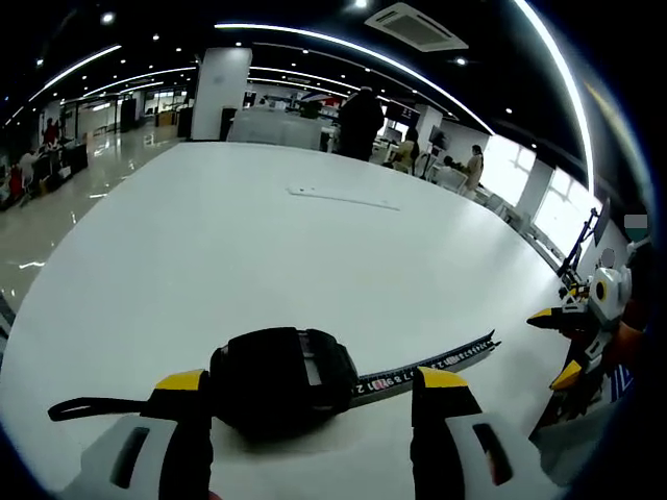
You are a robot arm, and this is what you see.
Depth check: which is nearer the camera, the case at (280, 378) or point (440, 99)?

The case at (280, 378)

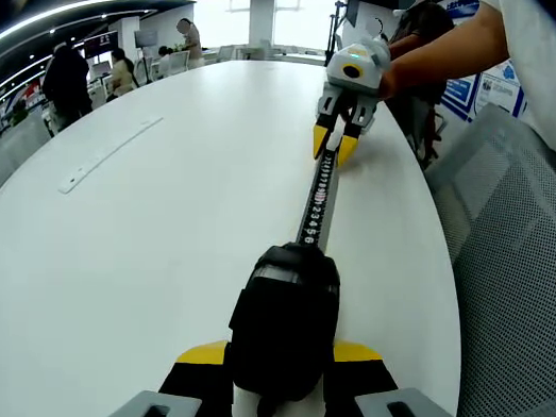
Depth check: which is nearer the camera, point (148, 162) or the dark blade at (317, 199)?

The dark blade at (317, 199)

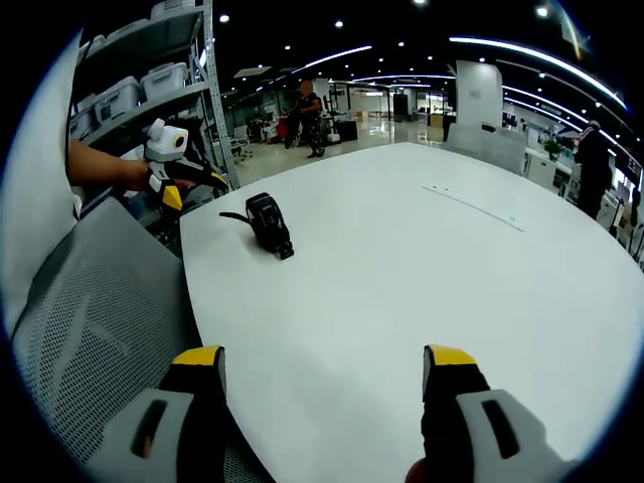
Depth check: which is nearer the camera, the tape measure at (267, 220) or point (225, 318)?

Point (225, 318)

